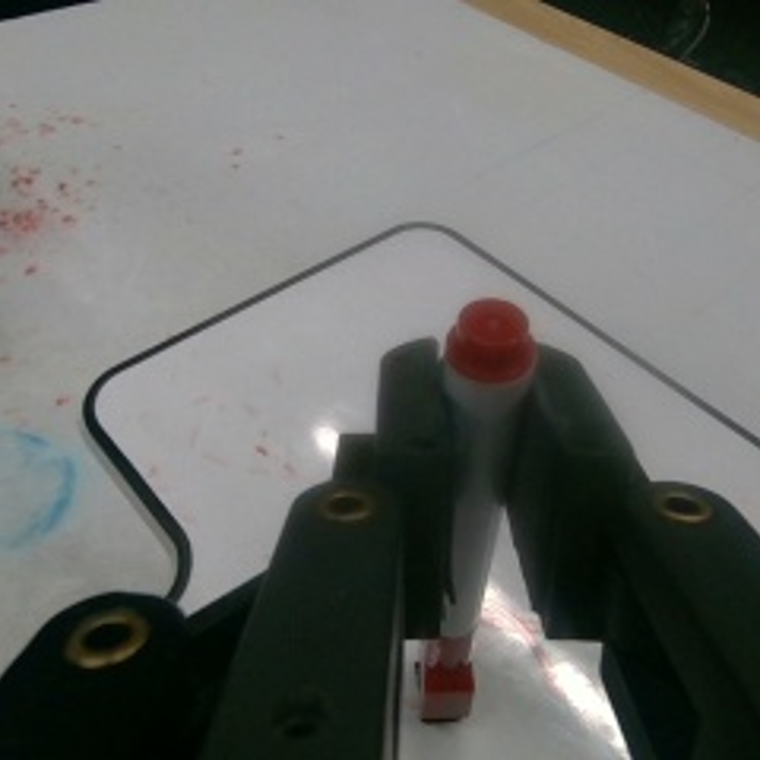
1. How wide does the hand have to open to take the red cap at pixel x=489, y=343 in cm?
1.0 cm
